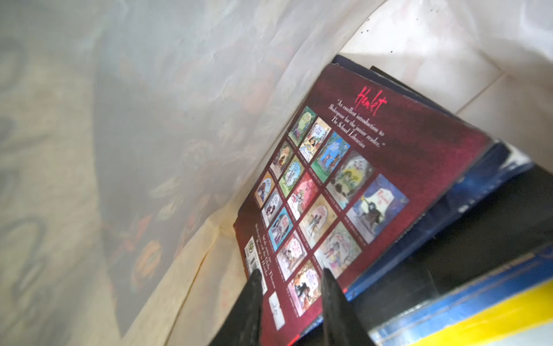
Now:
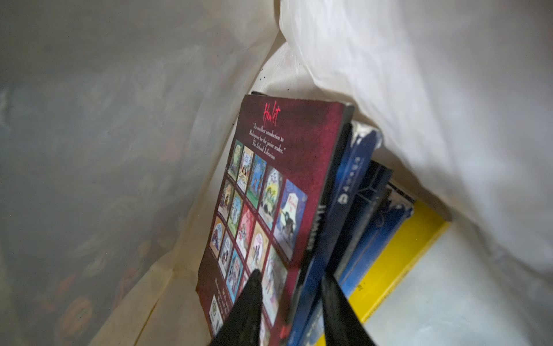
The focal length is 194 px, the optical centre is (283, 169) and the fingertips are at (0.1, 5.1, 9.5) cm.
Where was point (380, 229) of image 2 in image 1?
[538, 267]
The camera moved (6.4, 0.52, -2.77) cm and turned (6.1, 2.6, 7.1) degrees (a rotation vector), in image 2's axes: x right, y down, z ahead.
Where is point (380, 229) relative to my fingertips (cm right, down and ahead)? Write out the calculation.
In image 1: (538, 267)
Lens distortion: small
Without the rotation = (538, 267) rotated by (-6.1, -2.6, -7.1) degrees = (538, 255)
Parallax in x = 538 - 380 = 158 px
Pixels from centre = 538 - 283 = 255 px
Depth = (focal length * move right - pixels from centre * move ahead) / parallax = (194 * 6.4 - 255 * (-2.77)) / 158 = (1241.6 - (-706.35)) / 158 = 1947.95 / 158 = 12.3 cm
Right of the camera ≈ 6.1 cm
Down from the camera ≈ 3.6 cm
Offset = (right, down, depth) - fingertips = (6.1, 3.6, 12.3) - (0.1, 5.1, 9.5) = (6.0, -1.5, 2.8) cm
Is that point where the fingertips would close? no
